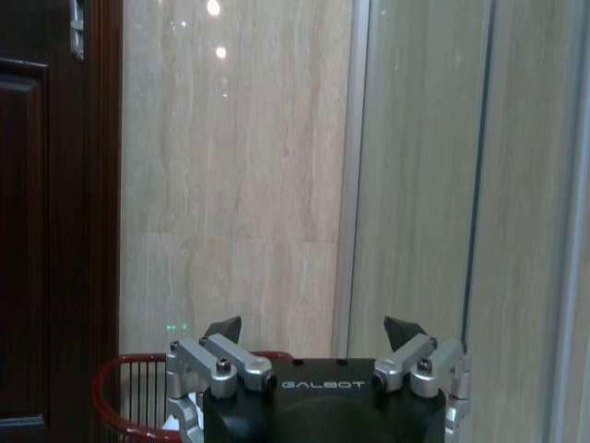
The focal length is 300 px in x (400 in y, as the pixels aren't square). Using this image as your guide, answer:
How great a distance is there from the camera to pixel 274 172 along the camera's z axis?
27.45 inches

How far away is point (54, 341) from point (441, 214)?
88.9 cm

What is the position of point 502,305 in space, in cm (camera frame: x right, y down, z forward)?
(24.1, 6.9, 34.8)

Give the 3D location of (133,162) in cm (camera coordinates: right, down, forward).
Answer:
(-35.2, -10.3, 63.9)

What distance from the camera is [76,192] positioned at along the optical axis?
71.1 centimetres

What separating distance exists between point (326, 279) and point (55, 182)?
0.668m

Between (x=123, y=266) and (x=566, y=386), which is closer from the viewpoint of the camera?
(x=566, y=386)

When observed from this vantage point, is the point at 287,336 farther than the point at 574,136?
Yes

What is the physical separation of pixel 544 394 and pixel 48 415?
3.305 feet

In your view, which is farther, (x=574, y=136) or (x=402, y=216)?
(x=402, y=216)

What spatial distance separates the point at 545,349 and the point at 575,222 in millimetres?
103

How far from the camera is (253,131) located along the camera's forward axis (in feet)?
2.236

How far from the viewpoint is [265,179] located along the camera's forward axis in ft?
2.278

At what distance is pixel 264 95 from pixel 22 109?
551 mm

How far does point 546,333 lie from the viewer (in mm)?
313

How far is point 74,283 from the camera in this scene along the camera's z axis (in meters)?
0.728

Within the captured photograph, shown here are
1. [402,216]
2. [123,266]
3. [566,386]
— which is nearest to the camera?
[566,386]

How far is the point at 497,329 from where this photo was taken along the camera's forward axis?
35.2 centimetres

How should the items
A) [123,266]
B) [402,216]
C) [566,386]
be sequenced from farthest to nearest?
1. [123,266]
2. [402,216]
3. [566,386]

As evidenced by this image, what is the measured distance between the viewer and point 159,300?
0.669m

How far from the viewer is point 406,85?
551 millimetres

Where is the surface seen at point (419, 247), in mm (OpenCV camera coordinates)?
(200, 25, 487)

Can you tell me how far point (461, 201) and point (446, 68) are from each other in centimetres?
15.8
